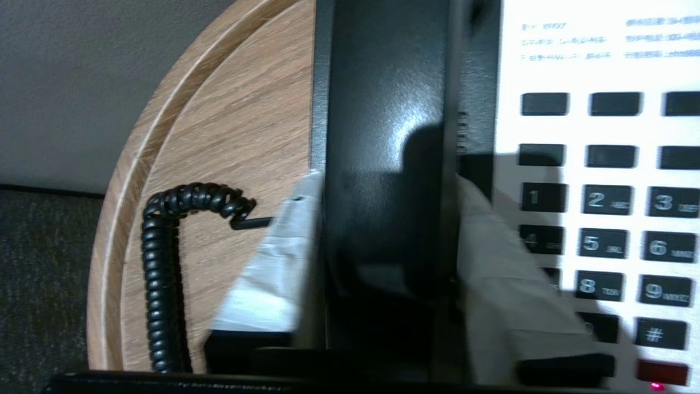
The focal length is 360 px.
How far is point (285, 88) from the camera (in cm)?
19.2
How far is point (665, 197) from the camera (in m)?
0.12
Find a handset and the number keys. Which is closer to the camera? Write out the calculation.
Handset: at (389, 120), depth ≈ 9.2 cm
Number keys: at (602, 244), depth ≈ 12.1 cm
Compare the depths: 9.2 < 12.1
Closer: handset
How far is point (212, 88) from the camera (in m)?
0.20
